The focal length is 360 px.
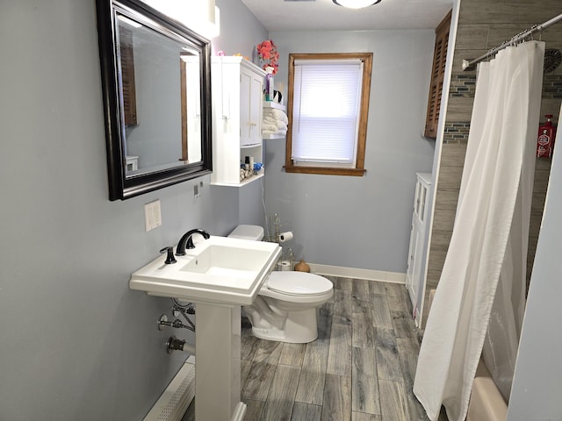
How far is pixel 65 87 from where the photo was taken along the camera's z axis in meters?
1.08

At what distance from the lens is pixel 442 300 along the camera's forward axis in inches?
73.0

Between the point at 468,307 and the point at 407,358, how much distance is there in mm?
790

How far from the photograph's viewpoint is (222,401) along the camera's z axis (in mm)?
1653

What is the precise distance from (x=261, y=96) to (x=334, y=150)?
1.18m

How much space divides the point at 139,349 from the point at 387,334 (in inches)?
70.8

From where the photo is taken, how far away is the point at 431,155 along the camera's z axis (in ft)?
10.6

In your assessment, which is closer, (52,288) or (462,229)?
(52,288)

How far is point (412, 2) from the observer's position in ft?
8.06

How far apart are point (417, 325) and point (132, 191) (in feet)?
7.61

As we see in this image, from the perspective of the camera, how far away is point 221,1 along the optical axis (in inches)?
87.7

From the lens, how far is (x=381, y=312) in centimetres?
298

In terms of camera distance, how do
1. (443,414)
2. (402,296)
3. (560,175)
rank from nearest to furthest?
(560,175) < (443,414) < (402,296)

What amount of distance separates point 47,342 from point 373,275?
118 inches

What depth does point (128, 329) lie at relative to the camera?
1.50 metres

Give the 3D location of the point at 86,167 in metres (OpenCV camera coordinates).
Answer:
(-0.64, -0.14, 1.19)

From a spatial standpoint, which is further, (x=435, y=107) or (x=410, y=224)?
(x=410, y=224)

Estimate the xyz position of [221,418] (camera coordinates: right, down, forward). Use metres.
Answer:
(-0.28, 0.97, 1.68)

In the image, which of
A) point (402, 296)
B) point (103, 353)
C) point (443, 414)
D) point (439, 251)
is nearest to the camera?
point (103, 353)

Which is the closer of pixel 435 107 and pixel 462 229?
pixel 462 229

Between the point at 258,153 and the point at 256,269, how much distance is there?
3.88 ft

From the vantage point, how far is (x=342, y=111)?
3342 mm

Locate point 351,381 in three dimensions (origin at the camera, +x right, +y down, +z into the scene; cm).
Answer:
(42, 103, 215)
